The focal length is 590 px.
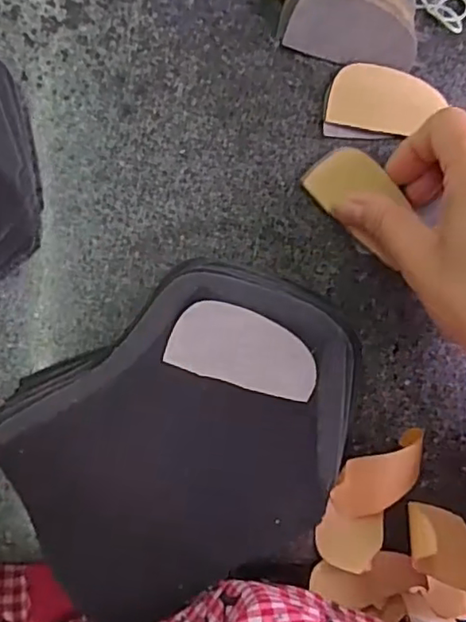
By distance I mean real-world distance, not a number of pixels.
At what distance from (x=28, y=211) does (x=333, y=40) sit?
0.181m

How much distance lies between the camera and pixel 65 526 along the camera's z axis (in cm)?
27.3

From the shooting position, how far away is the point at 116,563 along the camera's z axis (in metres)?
0.275

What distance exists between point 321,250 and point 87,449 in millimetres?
155

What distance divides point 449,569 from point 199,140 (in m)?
0.262

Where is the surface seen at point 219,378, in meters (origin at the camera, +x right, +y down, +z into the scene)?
(-0.006, 0.031, 0.277)

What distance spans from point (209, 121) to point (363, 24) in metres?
0.093

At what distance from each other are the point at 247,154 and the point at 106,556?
0.685 feet

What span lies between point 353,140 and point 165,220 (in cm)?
11.1

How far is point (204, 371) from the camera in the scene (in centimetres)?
27.6

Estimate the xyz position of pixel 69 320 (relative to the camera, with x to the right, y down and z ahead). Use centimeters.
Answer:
(-8.3, 0.5, 30.3)

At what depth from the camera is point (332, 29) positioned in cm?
30.5

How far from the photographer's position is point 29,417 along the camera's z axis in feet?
0.894

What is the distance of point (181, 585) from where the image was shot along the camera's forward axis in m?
0.276

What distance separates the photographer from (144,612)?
0.274 metres

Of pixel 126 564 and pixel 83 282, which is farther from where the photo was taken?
pixel 83 282

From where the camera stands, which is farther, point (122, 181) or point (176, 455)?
point (122, 181)

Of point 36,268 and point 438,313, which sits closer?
point 438,313

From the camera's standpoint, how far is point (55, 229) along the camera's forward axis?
0.301 m

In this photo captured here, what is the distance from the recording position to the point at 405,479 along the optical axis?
0.307m

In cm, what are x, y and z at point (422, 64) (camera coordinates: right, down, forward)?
(10.6, -13.7, 32.4)
